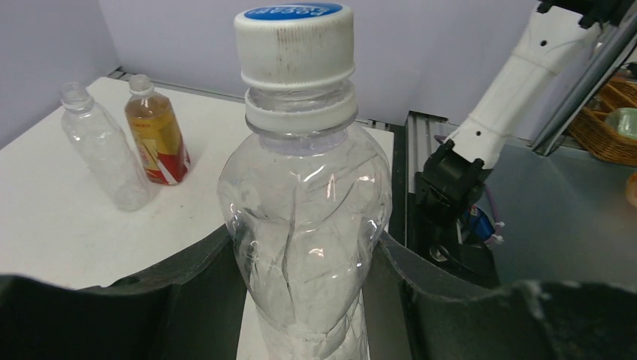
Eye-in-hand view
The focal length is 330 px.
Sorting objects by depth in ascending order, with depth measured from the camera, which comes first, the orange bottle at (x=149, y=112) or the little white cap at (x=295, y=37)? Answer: the little white cap
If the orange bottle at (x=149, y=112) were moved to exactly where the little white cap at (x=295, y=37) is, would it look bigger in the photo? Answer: yes
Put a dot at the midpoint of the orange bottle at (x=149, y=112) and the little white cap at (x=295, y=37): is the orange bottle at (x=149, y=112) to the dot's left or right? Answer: left
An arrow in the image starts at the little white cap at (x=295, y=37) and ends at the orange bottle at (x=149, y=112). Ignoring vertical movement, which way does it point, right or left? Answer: left
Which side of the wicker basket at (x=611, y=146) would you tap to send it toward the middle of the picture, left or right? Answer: right
